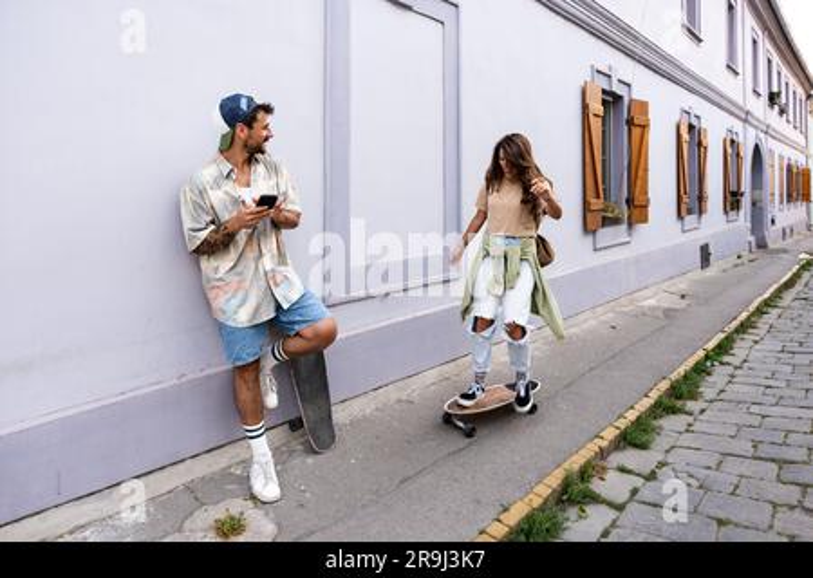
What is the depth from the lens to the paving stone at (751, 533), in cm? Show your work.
Opposite edges: (717, 535), (787, 538)
Real span parallel to the image plane ≈ 30.0 cm
Span in the image = √((787 - 717)² + (538 - 535)²) = 70 px
Focal length ≈ 630 px
Depth = focal length × real span / span in the image = 630 × 30.0 / 70 = 270.0 cm
